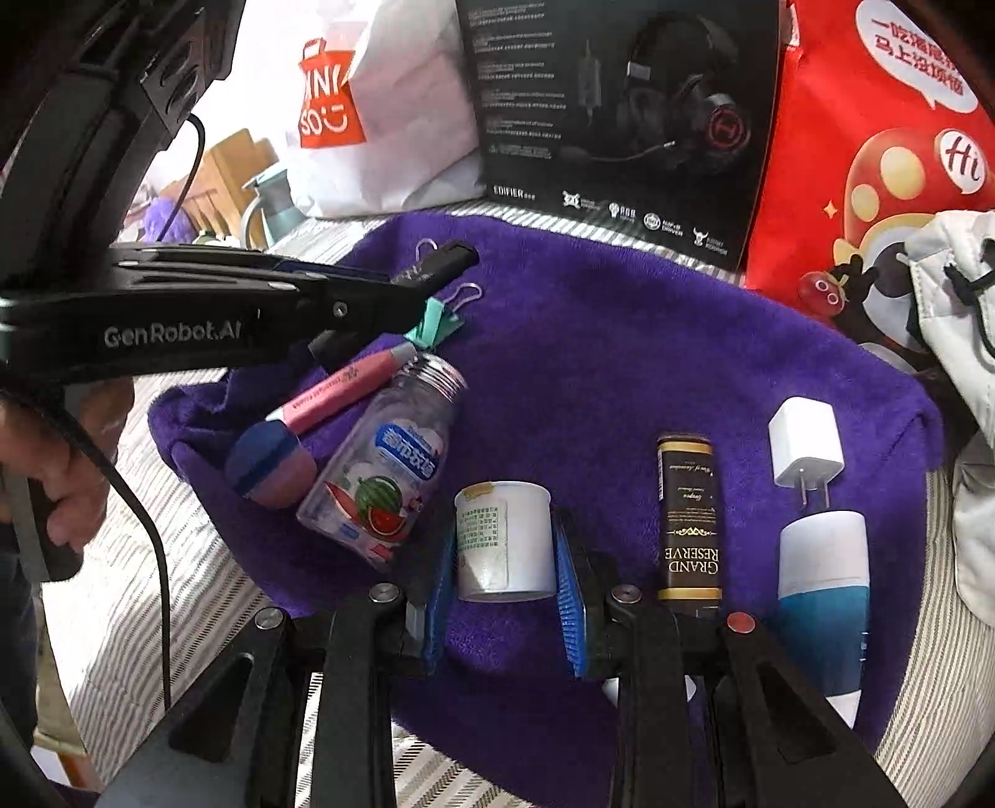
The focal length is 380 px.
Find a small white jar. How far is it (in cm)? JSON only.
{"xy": [505, 539], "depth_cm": 9.8}
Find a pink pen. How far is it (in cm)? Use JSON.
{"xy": [336, 398], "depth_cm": 17.3}
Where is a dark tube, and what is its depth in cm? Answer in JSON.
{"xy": [689, 516], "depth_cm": 12.1}
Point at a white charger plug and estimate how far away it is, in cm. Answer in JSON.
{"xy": [805, 448], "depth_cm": 11.2}
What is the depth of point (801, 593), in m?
0.08
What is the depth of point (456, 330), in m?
0.20
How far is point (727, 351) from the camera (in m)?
0.16
